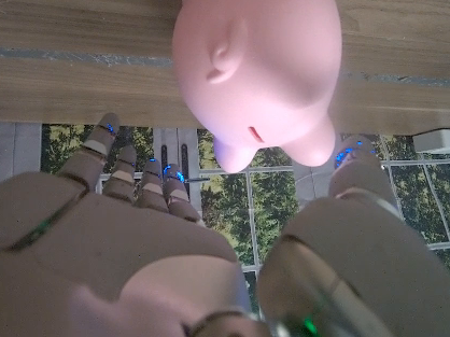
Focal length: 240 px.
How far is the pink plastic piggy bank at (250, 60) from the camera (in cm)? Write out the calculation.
Actual size: about 9.8 cm
Edge pixels: (176, 74), (341, 45)
Apparent size = sqrt((341 - 176)^2 + (74 - 45)^2) = 168 px
Depth = focal length * actual size / apparent size = 240 * 9.8 / 168 = 14.0 cm
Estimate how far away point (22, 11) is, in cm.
20.9
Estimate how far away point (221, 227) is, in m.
0.526
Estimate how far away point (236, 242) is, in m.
0.525
